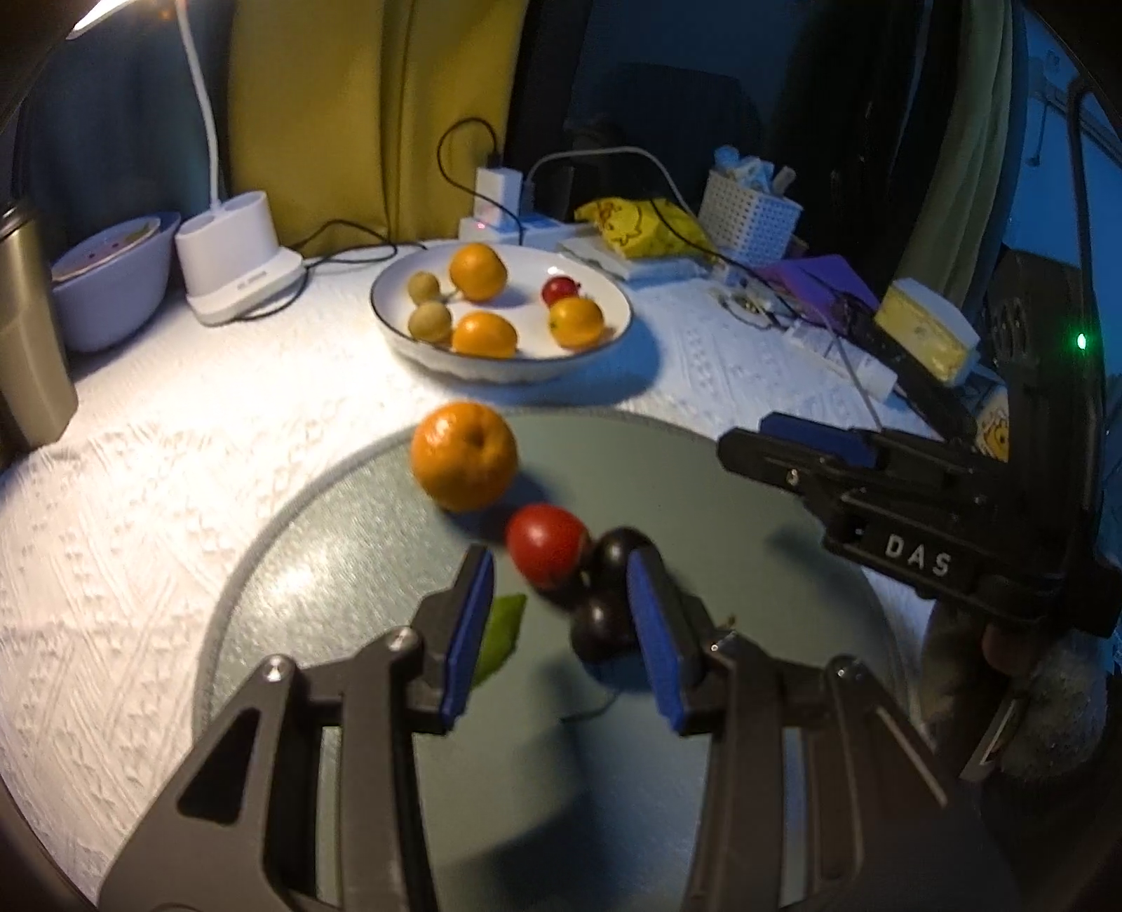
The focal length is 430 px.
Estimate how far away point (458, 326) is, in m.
0.226
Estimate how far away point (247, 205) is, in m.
0.246
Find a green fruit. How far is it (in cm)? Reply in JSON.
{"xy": [430, 324], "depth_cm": 23.7}
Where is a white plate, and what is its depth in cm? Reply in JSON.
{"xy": [559, 362], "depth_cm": 22.4}
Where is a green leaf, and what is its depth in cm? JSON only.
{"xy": [504, 621], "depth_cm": 14.6}
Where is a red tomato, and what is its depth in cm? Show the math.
Position in the image: (547, 539)
Edges: (515, 513), (575, 573)
Size in pixels = √((575 − 515)² + (573 − 513)²) = 85 px
Physical size ≈ 3.1 cm
Distance from the camera = focal length × physical size / size in pixels = 430 × 3.1 / 85 = 15.7 cm
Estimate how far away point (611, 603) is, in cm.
13.7
